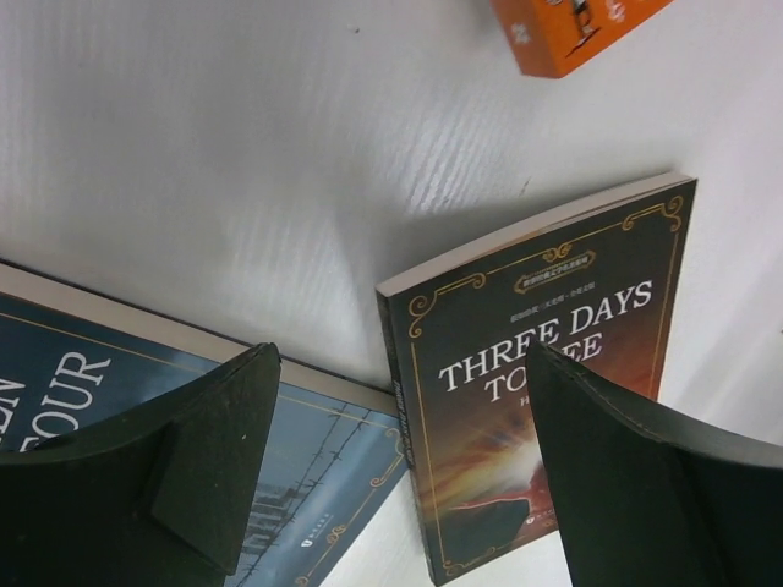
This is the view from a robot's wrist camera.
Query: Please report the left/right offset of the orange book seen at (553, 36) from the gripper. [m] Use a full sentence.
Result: The lateral move that lines the hand up with the orange book seen at (553, 36) is 0.040 m right.
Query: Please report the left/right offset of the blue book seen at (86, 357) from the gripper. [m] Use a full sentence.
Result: The lateral move that lines the hand up with the blue book seen at (86, 357) is 0.102 m left.
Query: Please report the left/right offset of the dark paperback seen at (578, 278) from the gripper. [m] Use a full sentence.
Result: The lateral move that lines the hand up with the dark paperback seen at (578, 278) is 0.073 m right.
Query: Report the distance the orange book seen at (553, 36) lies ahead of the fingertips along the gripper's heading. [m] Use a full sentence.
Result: To be level with the orange book seen at (553, 36), the gripper must still advance 0.051 m.
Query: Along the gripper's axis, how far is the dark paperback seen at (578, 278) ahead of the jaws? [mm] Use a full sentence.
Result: Along where the gripper points, the separation between its tips and the dark paperback seen at (578, 278) is 52 mm.
